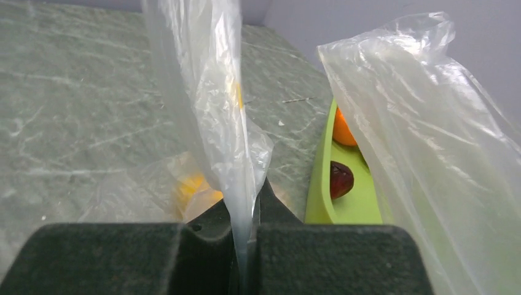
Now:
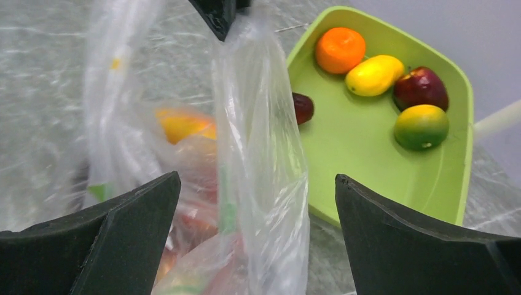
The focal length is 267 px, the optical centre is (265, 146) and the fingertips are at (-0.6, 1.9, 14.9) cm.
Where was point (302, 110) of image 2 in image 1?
[345, 179]
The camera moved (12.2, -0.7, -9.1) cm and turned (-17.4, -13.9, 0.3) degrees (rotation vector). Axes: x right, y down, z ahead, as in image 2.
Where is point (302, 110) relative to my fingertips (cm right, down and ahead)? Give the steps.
In image 1: (345, 179)
Lens distortion: small
With the camera's turn undone = (345, 179) rotated by (17.4, 13.9, -0.3) degrees = (424, 95)
Parallax in x = 424 - 302 = 122 px
Pixels from centre = 424 - 265 = 159 px
Depth = (focal length × move right - pixels from centre × move ahead) / parallax = (267 × 12.2 - 159 × (-9.1)) / 122 = (3257.4 - (-1446.9)) / 122 = 4704.3 / 122 = 38.6 cm
Right of the camera = (x - centre x) × depth / focal length = (302 - 265) × 38.6 / 267 = 5.3 cm
Down from the camera = (y - centre y) × depth / focal length = (110 - 146) × 38.6 / 267 = -5.2 cm
From the fingertips = (right, down, depth) - fingertips = (5.3, -5.2, 38.6) - (-0.6, 1.9, 14.9) = (5.9, -7.1, 23.7) cm
Between the fingers? no
